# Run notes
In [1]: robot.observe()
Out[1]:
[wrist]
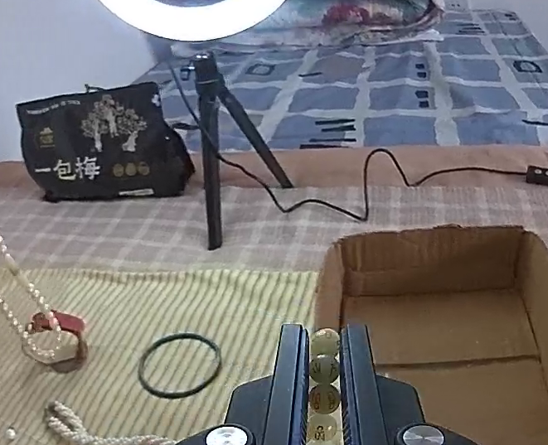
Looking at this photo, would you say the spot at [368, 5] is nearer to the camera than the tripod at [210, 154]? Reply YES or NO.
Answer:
NO.
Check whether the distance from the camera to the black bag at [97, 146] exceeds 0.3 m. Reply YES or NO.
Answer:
YES.
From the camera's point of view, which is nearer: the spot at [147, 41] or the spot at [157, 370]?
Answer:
spot at [157, 370]
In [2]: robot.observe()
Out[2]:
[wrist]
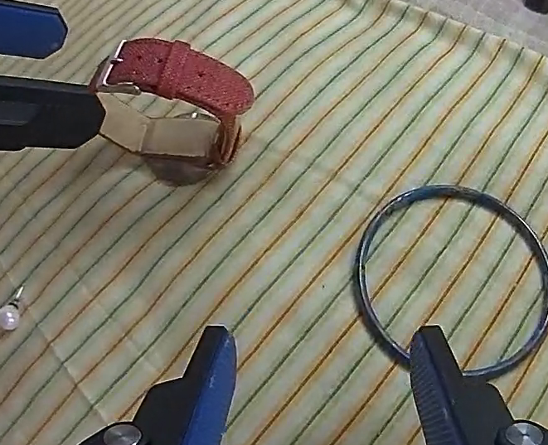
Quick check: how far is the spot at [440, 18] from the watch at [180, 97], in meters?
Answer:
0.131
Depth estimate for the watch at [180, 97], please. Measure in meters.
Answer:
0.151
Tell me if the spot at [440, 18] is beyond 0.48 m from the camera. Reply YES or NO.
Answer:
NO.
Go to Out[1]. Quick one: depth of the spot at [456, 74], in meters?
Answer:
0.924
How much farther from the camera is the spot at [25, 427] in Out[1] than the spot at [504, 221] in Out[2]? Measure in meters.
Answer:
0.191
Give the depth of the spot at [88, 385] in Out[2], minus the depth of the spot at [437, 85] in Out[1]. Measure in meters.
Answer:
-0.735
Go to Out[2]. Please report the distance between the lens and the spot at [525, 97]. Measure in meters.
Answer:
0.191
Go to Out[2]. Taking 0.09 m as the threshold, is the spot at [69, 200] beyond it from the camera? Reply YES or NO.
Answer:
YES.
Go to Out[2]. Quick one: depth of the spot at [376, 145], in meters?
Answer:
0.186
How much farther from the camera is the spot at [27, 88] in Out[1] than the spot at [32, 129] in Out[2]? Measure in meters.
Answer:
0.756
